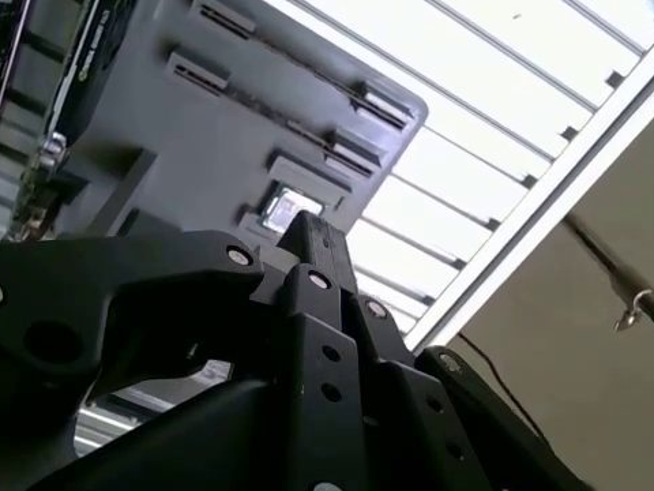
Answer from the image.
(1) distance from camera to pixel (386, 82)? No need to be exact. Tell me briefly.
Solution: About 13 in.
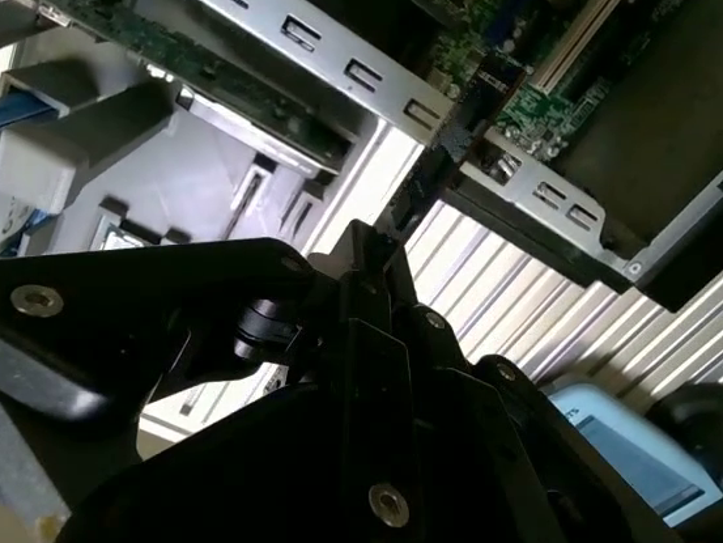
(2) distance from camera to pixel (505, 15)? No need to be exact. Tell me briefly.
Solution: About 12 in.
